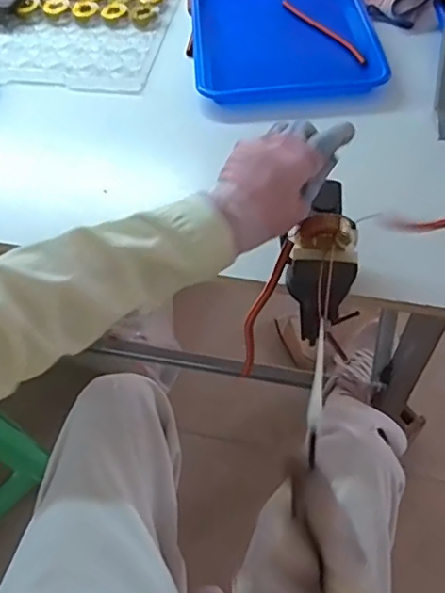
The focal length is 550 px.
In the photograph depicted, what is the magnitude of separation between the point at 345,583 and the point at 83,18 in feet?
2.666

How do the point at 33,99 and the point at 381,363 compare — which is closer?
the point at 33,99

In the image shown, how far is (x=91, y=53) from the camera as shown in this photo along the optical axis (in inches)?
30.12

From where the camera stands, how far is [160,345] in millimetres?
1158

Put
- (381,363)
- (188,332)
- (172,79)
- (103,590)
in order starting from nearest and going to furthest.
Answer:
1. (103,590)
2. (172,79)
3. (381,363)
4. (188,332)

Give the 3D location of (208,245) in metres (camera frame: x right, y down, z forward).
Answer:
(-0.010, -0.038, 0.407)

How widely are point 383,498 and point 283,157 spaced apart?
0.358 metres

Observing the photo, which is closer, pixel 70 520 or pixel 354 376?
pixel 70 520

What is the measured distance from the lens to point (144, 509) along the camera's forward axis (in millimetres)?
635

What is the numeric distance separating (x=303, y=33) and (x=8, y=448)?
0.872 metres

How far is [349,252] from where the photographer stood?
43.4 centimetres

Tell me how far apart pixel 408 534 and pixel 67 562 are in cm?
86.1

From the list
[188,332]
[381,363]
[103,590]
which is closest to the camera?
[103,590]

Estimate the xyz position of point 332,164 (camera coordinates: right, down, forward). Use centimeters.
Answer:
(8.7, -10.5, 42.7)

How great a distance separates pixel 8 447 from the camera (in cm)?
103.7

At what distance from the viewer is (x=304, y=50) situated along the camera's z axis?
75.3 cm

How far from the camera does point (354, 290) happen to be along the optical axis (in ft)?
1.722

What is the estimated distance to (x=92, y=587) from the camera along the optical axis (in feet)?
1.832

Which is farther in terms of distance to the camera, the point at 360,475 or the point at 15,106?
the point at 15,106

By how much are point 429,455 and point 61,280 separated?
1.097 metres

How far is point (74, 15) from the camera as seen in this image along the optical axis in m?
0.814

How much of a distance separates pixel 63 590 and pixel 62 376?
0.557 m

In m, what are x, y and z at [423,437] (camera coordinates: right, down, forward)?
(0.452, 0.315, 1.245)
